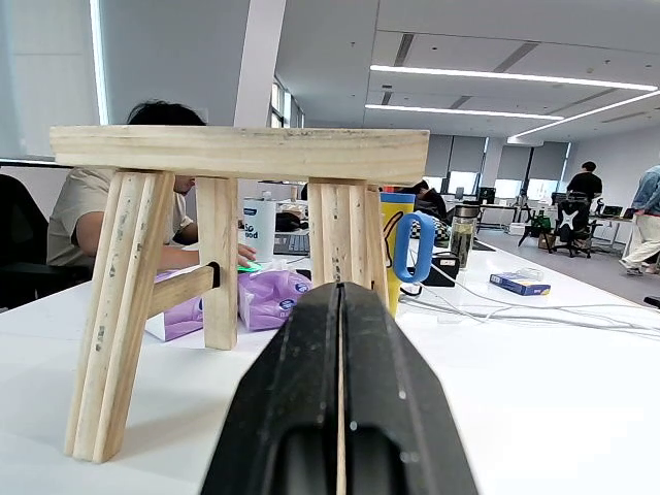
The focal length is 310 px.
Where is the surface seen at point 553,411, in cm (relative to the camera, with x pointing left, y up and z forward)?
(-22.0, -14.5, 31.7)

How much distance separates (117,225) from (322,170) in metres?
0.158

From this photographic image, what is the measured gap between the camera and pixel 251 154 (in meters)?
0.193

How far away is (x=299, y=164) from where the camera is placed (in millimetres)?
188

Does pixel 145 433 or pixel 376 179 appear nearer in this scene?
pixel 376 179

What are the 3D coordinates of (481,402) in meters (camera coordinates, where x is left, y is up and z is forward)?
(-0.151, -0.139, 0.326)

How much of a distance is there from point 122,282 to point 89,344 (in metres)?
0.055

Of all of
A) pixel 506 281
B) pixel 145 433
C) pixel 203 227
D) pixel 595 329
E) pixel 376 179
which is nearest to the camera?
pixel 376 179

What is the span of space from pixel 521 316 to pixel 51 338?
2.372ft

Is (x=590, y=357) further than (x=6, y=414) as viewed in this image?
Yes

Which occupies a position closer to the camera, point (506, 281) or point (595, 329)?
point (595, 329)

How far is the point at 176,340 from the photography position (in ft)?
1.352

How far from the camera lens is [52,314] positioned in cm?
46.0

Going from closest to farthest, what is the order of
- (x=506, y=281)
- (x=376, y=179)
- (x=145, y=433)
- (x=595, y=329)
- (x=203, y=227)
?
(x=376, y=179), (x=145, y=433), (x=203, y=227), (x=595, y=329), (x=506, y=281)

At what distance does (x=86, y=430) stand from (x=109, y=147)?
205mm

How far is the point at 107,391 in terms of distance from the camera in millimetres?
229

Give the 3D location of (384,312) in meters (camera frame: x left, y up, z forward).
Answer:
(-0.012, -0.011, 0.076)

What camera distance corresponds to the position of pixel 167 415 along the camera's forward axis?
280mm

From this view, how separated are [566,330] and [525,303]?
123 mm

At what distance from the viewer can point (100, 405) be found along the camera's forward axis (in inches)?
9.06

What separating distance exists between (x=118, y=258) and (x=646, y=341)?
710 millimetres

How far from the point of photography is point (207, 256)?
1.153 feet

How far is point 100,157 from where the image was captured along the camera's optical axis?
0.695 feet
